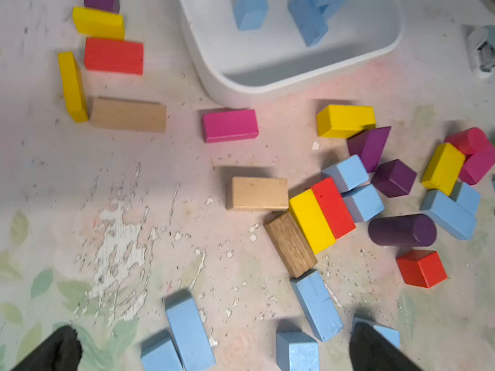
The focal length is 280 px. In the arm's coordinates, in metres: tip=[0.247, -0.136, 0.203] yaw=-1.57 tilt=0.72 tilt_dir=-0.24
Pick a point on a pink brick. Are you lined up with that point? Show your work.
Pink brick: pixel (231, 125)
Spot straight below the gripper: (174, 268)
Gap right in the picture ≈ 0.056 m
Gap up in the picture ≈ 0.139 m
Picture right, in the arm's axes = (cos(yaw), sin(yaw)) = (cos(-1.57), sin(-1.57)) = (0.001, -1.000)
Picture up, in the arm's axes = (-sin(yaw), cos(yaw)) = (1.000, 0.001)
Move = gap right × picture right + gap up × picture up = 0.056 × (0.001, -1.000) + 0.139 × (1.000, 0.001) = (0.139, -0.056) m
Target = tip + move = (0.247, -0.136) + (0.139, -0.056) = (0.386, -0.192) m
Distance to move = √(0.139² + (-0.056)²) = 0.150 m
Lined up (within 0.02 m)? 0.150 ≥ 0.02, so no
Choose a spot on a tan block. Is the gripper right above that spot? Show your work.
Tan block: pixel (253, 194)
Spot straight below the gripper: (174, 268)
Gap right in the picture ≈ 0.074 m
Gap up in the picture ≈ 0.067 m
Picture right, in the arm's axes = (cos(yaw), sin(yaw)) = (cos(-1.57), sin(-1.57)) = (0.001, -1.000)
Picture up, in the arm's axes = (-sin(yaw), cos(yaw)) = (1.000, 0.001)
Move = gap right × picture right + gap up × picture up = 0.074 × (0.001, -1.000) + 0.067 × (1.000, 0.001) = (0.067, -0.074) m
Target = tip + move = (0.247, -0.136) + (0.067, -0.074) = (0.314, -0.210) m
Distance to move = √(0.067² + (-0.074)²) = 0.100 m
Lined up (within 0.02 m)? 0.100 ≥ 0.02, so no
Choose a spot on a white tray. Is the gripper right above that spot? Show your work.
White tray: pixel (253, 66)
Spot straight below the gripper: (174, 268)
Gap right in the picture ≈ 0.088 m
Gap up in the picture ≈ 0.215 m
Picture right, in the arm's axes = (cos(yaw), sin(yaw)) = (cos(-1.57), sin(-1.57)) = (0.001, -1.000)
Picture up, in the arm's axes = (-sin(yaw), cos(yaw)) = (1.000, 0.001)
Move = gap right × picture right + gap up × picture up = 0.088 × (0.001, -1.000) + 0.215 × (1.000, 0.001) = (0.215, -0.088) m
Target = tip + move = (0.247, -0.136) + (0.215, -0.088) = (0.462, -0.224) m
Distance to move = √(0.215² + (-0.088)²) = 0.232 m
Lined up (within 0.02 m)? 0.232 ≥ 0.02, so no
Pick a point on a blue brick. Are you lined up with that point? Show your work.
Blue brick: pixel (319, 309)
Spot straight below the gripper: (174, 268)
Gap right in the picture ≈ 0.146 m
Gap up in the picture ≈ -0.039 m
Picture right, in the arm's axes = (cos(yaw), sin(yaw)) = (cos(-1.57), sin(-1.57)) = (0.001, -1.000)
Picture up, in the arm's axes = (-sin(yaw), cos(yaw)) = (1.000, 0.001)
Move = gap right × picture right + gap up × picture up = 0.146 × (0.001, -1.000) + (-0.039) × (1.000, 0.001) = (-0.039, -0.146) m
Target = tip + move = (0.247, -0.136) + (-0.039, -0.146) = (0.208, -0.282) m
Distance to move = √((-0.039)² + (-0.146)²) = 0.151 m
Lined up (within 0.02 m)? 0.151 ≥ 0.02, so no
